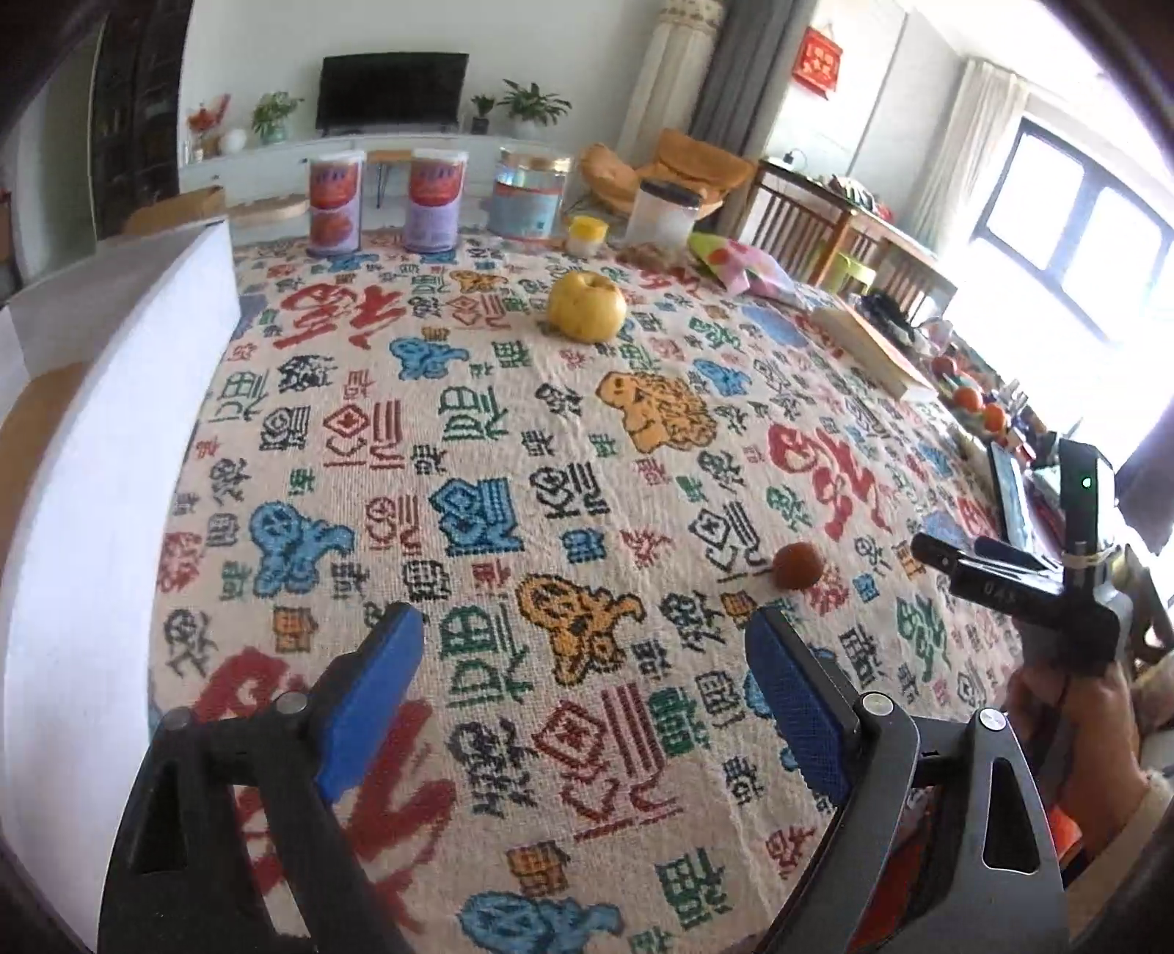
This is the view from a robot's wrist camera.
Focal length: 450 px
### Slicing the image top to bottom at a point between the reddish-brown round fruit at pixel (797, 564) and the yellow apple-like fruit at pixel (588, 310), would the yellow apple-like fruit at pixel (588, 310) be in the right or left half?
left

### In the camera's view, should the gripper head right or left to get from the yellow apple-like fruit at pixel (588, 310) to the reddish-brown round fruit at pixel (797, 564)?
right

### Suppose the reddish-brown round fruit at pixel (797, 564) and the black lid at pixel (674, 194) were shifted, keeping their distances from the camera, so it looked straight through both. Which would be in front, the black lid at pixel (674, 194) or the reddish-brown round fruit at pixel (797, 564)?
the reddish-brown round fruit

